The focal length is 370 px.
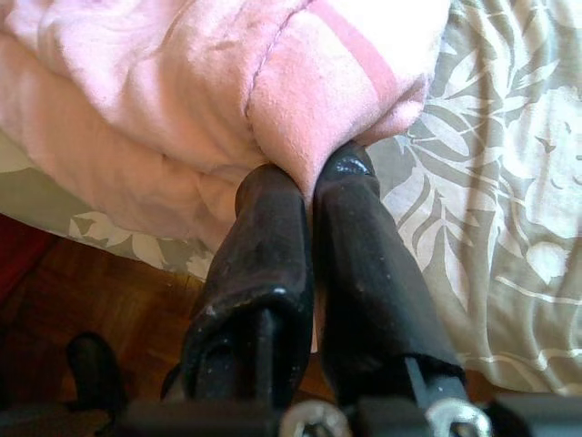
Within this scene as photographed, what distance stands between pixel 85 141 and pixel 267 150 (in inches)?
4.85

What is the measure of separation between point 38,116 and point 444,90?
0.25 m

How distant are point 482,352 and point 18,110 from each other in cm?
33.2

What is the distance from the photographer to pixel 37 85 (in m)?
0.17

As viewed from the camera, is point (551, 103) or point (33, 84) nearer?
point (33, 84)

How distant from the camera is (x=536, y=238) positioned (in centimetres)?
25.4

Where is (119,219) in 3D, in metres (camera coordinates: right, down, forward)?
(-0.080, 0.003, 0.170)

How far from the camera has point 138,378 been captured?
65.5cm

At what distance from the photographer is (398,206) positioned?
0.25 metres

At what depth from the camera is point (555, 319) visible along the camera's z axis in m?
0.26

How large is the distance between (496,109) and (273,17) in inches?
9.08

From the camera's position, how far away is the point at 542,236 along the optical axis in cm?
25.5

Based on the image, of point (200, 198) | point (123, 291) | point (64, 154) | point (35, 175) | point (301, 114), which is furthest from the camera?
point (123, 291)

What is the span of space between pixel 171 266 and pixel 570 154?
11.62 inches

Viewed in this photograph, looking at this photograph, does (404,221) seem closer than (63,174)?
No

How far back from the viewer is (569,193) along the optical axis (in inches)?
10.14

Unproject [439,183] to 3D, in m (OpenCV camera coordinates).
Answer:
(0.105, -0.022, 0.251)

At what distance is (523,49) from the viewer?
25.7cm

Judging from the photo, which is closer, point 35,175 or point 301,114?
point 301,114

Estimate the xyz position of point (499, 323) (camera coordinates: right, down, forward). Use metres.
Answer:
(0.152, 0.079, 0.259)

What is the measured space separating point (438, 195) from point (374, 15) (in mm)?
188

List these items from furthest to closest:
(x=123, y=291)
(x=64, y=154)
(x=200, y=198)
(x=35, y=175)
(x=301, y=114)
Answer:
(x=123, y=291) > (x=35, y=175) > (x=64, y=154) > (x=200, y=198) > (x=301, y=114)

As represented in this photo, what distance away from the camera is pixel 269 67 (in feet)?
0.26
